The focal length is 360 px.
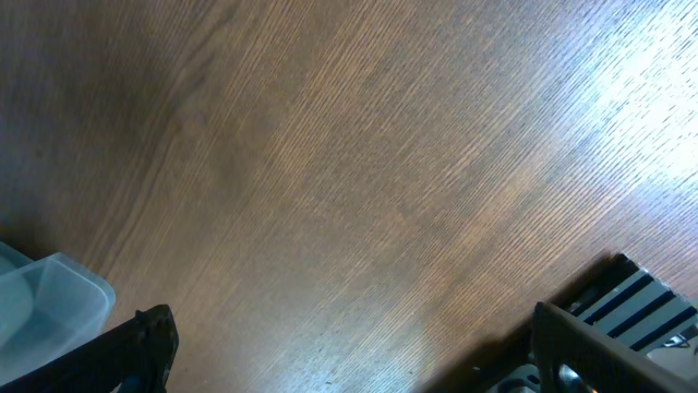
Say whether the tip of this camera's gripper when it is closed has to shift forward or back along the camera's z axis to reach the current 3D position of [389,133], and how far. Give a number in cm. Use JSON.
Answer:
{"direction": "forward", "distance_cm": 15.8}

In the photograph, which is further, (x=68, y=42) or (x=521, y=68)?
(x=68, y=42)

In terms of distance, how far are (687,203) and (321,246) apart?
0.260 m

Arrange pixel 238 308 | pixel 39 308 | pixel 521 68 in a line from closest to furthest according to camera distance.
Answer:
pixel 521 68, pixel 238 308, pixel 39 308

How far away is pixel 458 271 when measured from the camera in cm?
28.1

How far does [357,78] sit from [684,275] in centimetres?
27.5

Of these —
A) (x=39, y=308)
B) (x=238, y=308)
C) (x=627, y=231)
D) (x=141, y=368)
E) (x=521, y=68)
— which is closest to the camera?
(x=141, y=368)

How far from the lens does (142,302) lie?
1.141 ft

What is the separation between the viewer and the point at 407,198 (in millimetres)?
267

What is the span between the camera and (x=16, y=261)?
1.093 ft

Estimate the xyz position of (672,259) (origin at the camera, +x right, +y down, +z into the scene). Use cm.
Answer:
(23.4, 4.6, 25.1)

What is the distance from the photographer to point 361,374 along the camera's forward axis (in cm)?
33.3

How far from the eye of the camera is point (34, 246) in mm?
345

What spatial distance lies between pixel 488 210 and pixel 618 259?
0.336 feet

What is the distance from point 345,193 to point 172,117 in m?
0.147

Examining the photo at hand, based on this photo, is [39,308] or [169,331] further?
[39,308]

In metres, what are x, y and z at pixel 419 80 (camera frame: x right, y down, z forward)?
(0.049, -0.077, 0.237)

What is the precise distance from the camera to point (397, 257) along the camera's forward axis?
0.285 m

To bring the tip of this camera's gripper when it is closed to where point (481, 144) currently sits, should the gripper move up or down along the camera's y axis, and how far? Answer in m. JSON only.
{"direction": "up", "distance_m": 0.070}

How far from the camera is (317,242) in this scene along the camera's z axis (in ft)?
0.959

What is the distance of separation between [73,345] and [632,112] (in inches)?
20.88

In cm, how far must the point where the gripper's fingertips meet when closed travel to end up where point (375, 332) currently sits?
23.7

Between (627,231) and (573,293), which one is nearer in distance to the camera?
(627,231)

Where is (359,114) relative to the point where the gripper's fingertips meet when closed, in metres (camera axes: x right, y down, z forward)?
(0.010, -0.092, 0.157)

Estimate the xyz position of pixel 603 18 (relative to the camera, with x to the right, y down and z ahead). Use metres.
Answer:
(0.154, -0.106, 0.209)

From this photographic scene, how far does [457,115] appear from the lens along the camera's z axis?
241 mm

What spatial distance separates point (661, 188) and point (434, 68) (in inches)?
6.83
